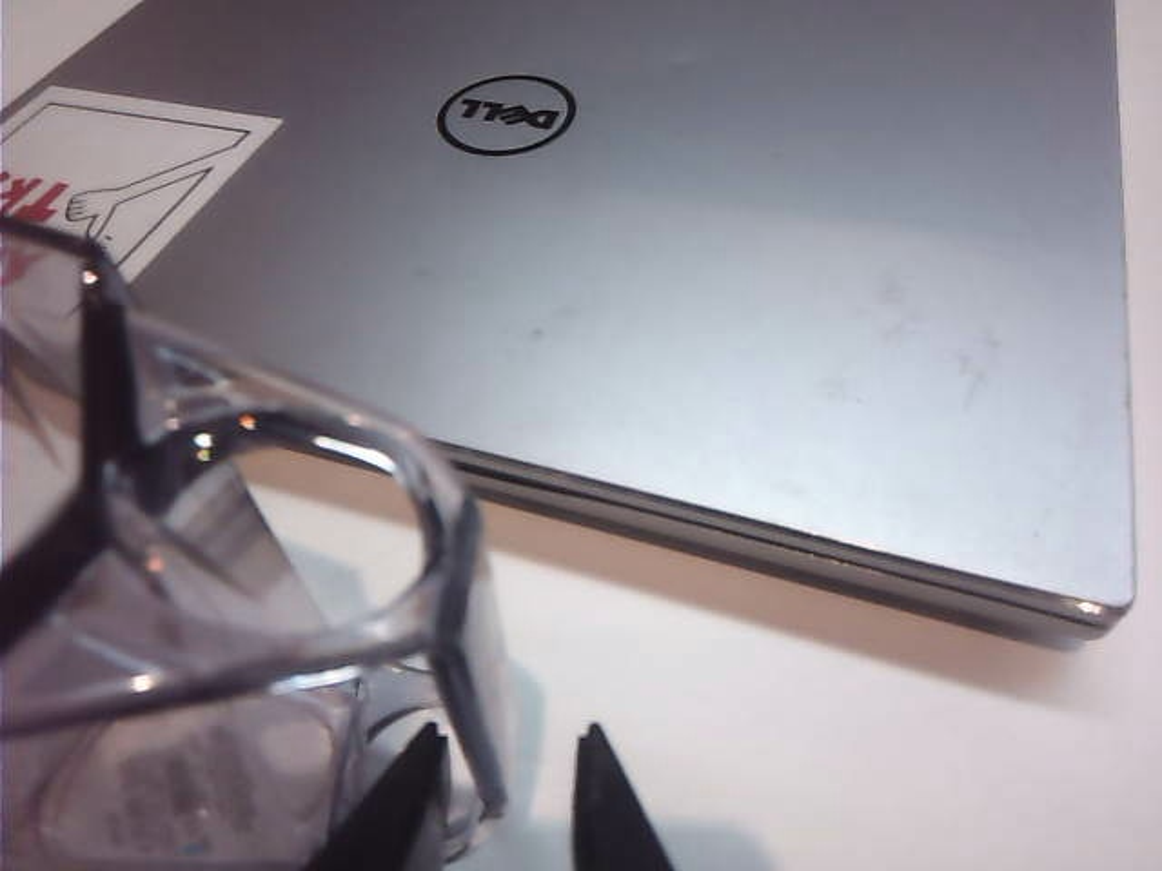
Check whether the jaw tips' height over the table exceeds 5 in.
nope
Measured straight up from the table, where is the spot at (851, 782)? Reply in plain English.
It's 0 in up.
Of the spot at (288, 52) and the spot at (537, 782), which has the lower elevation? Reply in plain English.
The spot at (537, 782) is lower.
